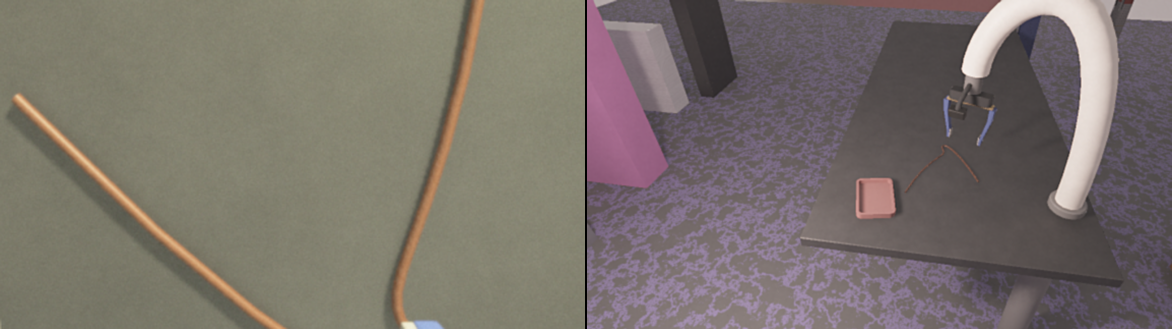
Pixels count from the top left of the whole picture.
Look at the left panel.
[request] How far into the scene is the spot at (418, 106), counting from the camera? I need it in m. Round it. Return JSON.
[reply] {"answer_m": 0.20}
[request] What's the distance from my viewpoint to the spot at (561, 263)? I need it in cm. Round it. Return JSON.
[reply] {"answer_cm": 21}
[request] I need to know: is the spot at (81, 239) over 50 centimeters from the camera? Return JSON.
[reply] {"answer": false}
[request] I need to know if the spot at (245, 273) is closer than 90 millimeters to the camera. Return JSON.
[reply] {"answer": false}
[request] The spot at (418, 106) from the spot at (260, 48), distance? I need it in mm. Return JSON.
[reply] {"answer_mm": 58}
